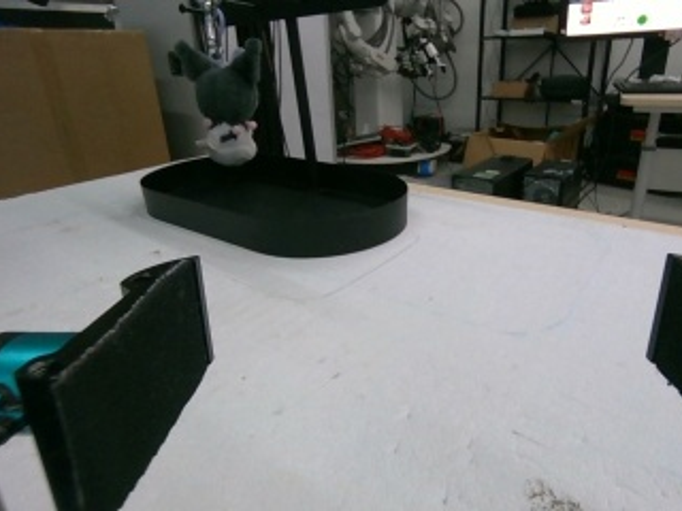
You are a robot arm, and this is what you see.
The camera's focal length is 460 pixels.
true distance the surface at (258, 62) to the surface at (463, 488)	0.458 m
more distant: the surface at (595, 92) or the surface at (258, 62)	the surface at (595, 92)
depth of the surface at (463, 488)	0.159 m
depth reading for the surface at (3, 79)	1.654 m
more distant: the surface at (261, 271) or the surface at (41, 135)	the surface at (41, 135)
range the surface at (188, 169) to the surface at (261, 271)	0.272 m
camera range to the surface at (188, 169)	0.552 m
